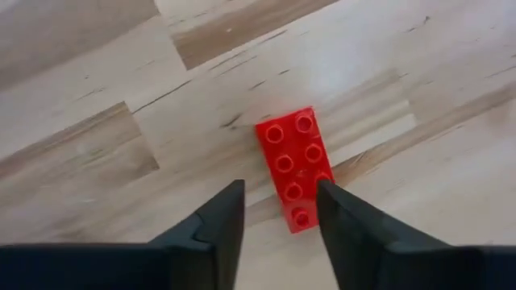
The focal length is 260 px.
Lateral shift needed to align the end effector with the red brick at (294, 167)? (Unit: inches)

right by 0.4

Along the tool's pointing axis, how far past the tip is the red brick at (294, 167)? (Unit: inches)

1.5

